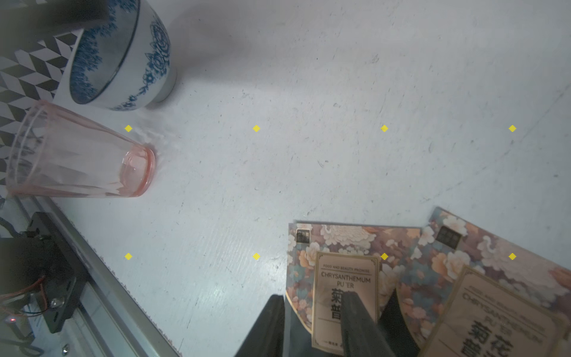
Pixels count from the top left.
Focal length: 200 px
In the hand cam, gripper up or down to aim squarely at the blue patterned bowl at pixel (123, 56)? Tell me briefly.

Direction: up.

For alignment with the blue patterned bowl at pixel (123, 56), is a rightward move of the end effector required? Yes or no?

No

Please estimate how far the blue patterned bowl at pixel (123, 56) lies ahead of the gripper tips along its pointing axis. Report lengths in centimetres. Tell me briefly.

About 13.3 cm, forward only.

